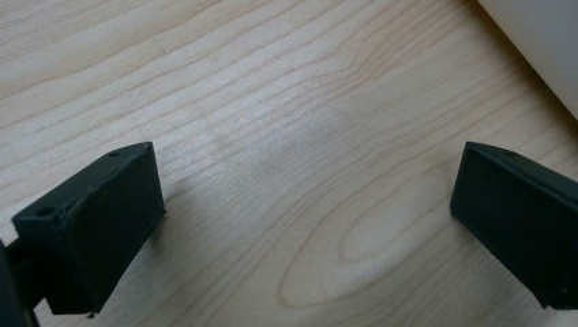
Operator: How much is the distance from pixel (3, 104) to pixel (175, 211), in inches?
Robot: about 3.2 inches
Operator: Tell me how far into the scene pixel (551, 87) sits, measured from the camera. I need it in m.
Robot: about 0.111 metres
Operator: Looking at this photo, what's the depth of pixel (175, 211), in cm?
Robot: about 9.7 centimetres
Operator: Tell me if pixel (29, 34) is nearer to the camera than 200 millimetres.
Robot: yes
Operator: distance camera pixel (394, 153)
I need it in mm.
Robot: about 106 millimetres
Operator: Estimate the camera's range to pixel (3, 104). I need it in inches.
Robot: about 4.3 inches
